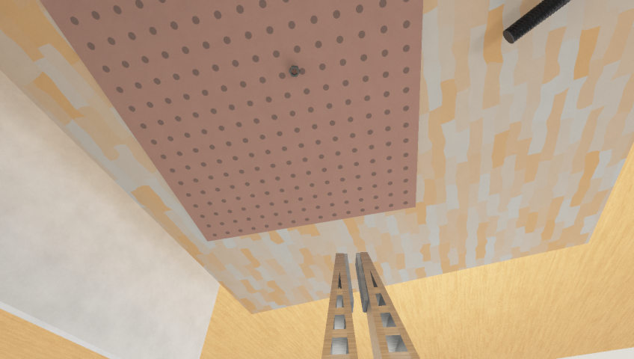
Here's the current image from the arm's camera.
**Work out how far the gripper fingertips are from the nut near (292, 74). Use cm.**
29cm away.

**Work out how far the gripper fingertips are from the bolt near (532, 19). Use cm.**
37cm away.

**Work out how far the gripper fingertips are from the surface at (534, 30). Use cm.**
41cm away.

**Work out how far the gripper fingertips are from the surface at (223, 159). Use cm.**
36cm away.

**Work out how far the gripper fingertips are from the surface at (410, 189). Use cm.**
40cm away.

